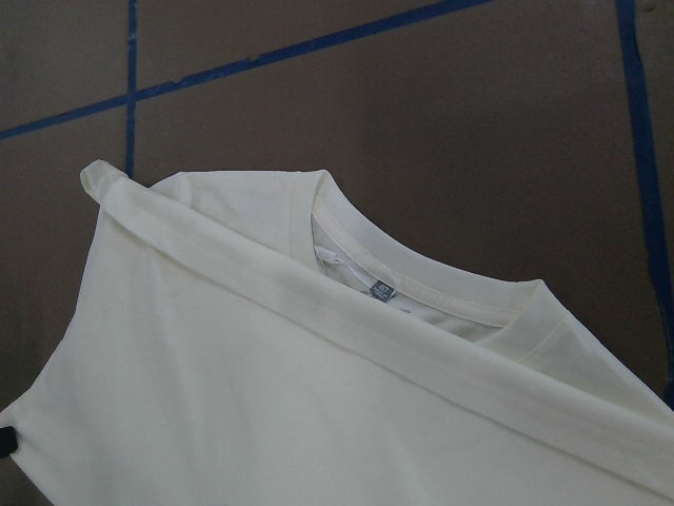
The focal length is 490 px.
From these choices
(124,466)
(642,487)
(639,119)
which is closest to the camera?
(642,487)

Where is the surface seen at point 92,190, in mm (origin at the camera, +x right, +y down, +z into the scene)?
(-218, -54, 431)

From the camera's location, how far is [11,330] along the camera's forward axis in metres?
0.46

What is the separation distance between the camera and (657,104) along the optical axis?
277 millimetres

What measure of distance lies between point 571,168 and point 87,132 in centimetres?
40.9

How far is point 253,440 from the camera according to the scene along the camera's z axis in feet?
1.14

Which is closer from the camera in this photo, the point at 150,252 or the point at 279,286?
the point at 279,286

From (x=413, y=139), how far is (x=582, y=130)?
0.10 m

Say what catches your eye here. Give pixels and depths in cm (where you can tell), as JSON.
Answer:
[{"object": "small label", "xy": [383, 290], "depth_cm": 32.2}, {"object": "collar", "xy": [447, 298], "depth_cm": 30.9}, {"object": "long folded band", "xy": [317, 306]}]

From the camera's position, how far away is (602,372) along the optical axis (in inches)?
10.47

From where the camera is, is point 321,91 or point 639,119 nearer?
point 639,119

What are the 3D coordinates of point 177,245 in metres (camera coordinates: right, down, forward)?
(-0.130, -0.005, 0.392)

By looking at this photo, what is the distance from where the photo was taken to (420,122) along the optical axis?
1.083ft

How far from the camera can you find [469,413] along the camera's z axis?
0.29 meters

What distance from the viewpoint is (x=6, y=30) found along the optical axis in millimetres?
522

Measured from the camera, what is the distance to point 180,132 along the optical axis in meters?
0.41

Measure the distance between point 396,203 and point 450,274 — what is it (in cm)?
6.0

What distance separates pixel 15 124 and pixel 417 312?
17.86 inches
